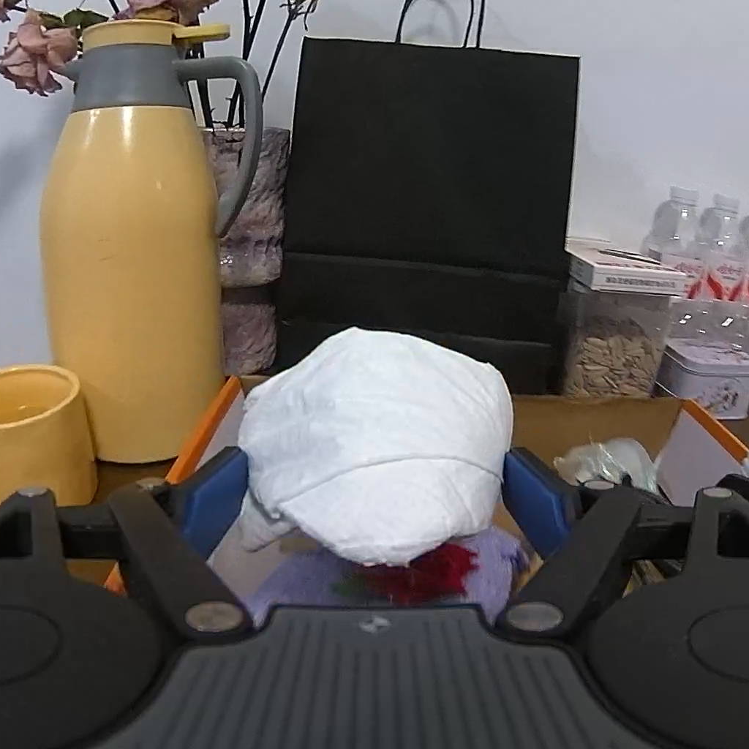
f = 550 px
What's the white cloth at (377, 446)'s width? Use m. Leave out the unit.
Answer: 0.071
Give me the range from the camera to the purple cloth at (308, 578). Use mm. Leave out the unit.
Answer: 214
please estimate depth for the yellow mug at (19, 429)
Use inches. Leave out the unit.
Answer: 10.1
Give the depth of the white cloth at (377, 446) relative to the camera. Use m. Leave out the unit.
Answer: 0.130
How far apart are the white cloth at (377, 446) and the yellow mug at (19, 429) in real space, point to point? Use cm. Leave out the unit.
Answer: 24.1
